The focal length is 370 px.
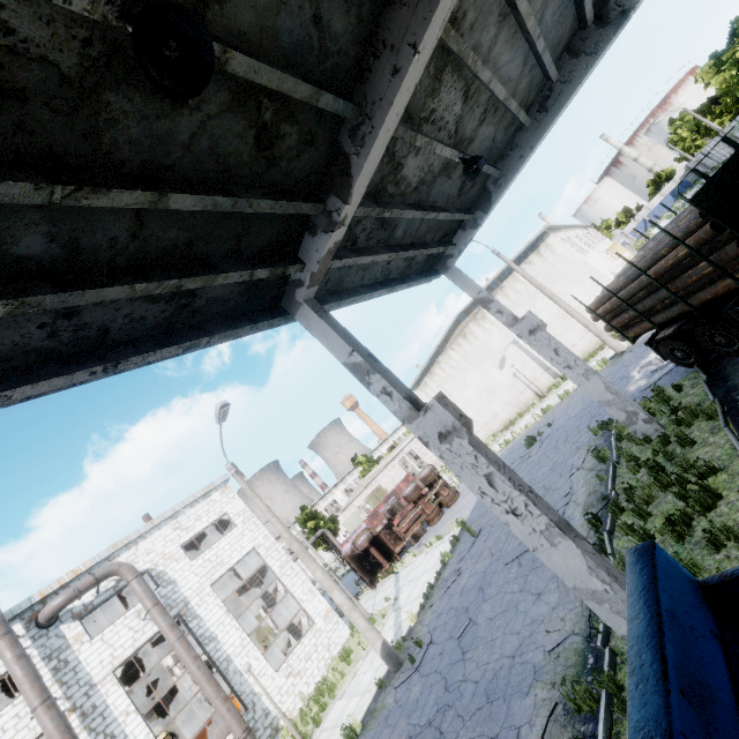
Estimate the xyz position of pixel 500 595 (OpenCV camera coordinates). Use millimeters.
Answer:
(3674, 6329, 10359)

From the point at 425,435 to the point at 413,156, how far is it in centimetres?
515

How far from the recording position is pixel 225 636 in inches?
683

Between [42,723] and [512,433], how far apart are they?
25.1 meters

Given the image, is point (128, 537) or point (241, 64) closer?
point (241, 64)

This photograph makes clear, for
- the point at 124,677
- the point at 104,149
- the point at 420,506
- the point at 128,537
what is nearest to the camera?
the point at 104,149

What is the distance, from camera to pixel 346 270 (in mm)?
7785

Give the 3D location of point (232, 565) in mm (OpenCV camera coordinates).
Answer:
(-7233, 10345, 19531)

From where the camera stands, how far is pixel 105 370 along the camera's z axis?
431 cm

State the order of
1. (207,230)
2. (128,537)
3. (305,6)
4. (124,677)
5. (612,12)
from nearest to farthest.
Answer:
(305,6), (207,230), (612,12), (128,537), (124,677)

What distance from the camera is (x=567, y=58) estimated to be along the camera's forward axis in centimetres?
878

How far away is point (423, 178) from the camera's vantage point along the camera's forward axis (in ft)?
25.3

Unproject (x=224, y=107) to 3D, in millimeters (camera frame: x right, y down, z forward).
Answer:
(-1451, -2618, 3699)

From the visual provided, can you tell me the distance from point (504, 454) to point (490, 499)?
64.6 ft

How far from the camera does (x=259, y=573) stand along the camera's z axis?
2317 cm

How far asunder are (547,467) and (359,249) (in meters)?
12.7

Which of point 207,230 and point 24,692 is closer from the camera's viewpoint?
point 207,230

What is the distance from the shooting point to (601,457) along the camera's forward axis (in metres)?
11.5

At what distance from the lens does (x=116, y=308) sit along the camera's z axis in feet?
13.9

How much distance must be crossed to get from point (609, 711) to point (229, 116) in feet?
29.6

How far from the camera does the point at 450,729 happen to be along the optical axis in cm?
775

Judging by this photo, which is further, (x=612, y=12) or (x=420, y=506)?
(x=420, y=506)

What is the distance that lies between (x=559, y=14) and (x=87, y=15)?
9.28 metres
